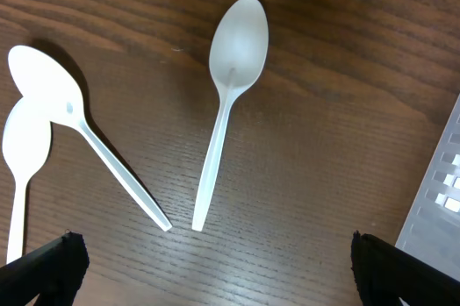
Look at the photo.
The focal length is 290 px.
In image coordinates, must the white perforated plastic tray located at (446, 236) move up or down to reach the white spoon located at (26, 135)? up
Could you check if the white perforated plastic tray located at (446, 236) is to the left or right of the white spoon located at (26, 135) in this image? right
